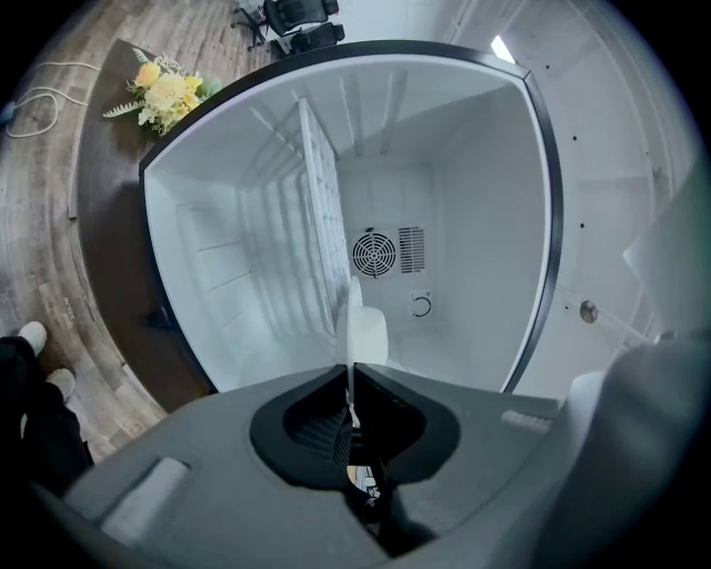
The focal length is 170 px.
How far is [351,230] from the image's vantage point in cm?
30.7

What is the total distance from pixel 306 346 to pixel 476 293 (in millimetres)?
340

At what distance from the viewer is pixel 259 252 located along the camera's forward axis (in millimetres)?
328

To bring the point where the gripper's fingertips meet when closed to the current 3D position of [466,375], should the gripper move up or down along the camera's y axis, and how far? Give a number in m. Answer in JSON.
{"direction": "down", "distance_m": 0.087}

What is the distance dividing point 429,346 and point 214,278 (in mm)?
396

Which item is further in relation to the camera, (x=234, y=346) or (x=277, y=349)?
(x=277, y=349)

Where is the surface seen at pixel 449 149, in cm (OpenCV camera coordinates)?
(13.8, -19.2, 18.2)

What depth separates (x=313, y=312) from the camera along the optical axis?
375mm

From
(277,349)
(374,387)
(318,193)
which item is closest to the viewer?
(374,387)

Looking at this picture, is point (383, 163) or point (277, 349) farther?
point (277, 349)

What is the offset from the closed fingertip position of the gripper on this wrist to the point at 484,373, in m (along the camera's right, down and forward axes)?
(0.174, 0.072, 0.070)

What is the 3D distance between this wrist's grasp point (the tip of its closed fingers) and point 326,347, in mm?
257

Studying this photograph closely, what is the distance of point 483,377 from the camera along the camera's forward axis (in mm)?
181

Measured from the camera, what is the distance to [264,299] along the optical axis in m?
0.354

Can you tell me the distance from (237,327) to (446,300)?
395mm

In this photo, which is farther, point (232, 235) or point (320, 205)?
point (232, 235)

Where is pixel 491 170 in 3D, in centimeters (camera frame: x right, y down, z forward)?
(14.9, -12.2, 12.9)

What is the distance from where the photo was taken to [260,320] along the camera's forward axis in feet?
1.088

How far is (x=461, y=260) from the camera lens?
23.5 centimetres

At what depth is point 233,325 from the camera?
0.839 ft

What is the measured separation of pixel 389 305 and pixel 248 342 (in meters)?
0.295

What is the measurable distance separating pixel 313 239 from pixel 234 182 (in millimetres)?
185

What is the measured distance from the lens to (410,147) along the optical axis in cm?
21.1

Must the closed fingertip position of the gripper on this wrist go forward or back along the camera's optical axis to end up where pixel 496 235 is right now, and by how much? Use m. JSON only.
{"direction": "forward", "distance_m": 0.042}

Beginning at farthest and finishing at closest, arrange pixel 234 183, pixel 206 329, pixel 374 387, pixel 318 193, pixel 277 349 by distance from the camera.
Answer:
pixel 277 349 → pixel 234 183 → pixel 206 329 → pixel 318 193 → pixel 374 387

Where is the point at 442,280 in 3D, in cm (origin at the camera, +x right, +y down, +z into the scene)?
(17.8, -0.6, 30.9)

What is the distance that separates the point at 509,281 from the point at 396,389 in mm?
171
